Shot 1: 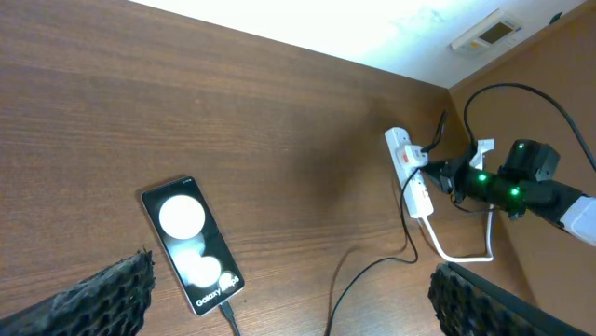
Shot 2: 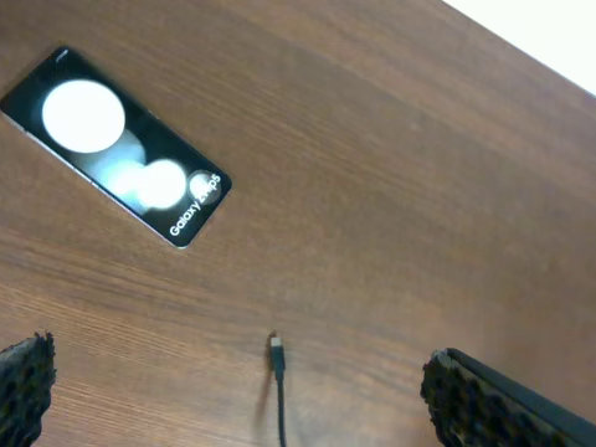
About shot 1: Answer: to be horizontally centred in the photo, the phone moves right.
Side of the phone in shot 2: left.
